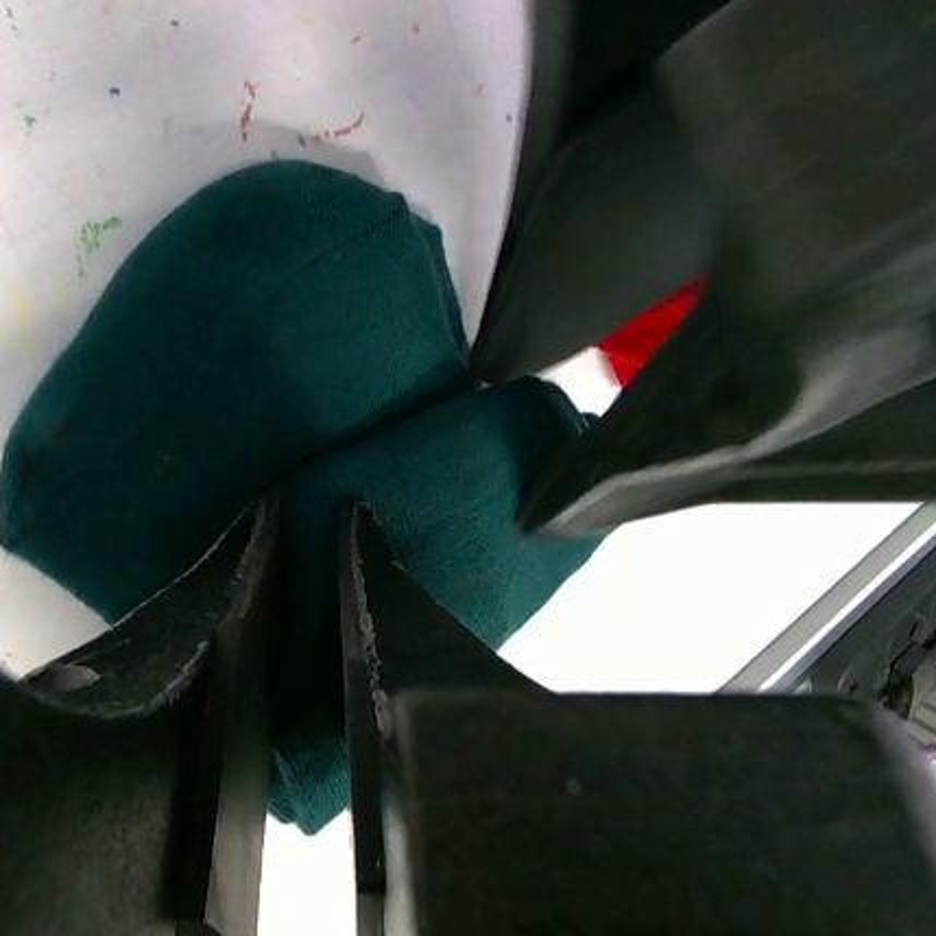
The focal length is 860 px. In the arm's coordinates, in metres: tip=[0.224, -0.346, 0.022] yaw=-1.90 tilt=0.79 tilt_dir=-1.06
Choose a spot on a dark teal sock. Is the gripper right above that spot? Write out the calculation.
Dark teal sock: pixel (284, 315)
Going straight down, the gripper lands at: (312, 519)
Error right in the picture ≈ -0.003 m
Error up in the picture ≈ 0.036 m
Picture right, in the arm's axes = (cos(yaw), sin(yaw)) = (cos(-1.90), sin(-1.90)) = (-0.323, -0.946)
Picture up, in the arm's axes = (-sin(yaw), cos(yaw)) = (0.946, -0.323)
Move = error right * picture right + error up * picture up = -0.003 * (-0.323, -0.946) + 0.036 * (0.946, -0.323) = (0.035, -0.009) m
Target = tip + move = (0.224, -0.346) + (0.035, -0.009) = (0.259, -0.355) m
Length of the move = sqrt(0.035^2 + (-0.009)^2) = 0.036 m
Lined up (within 0.02 m)? 0.036 >= 0.02, so no
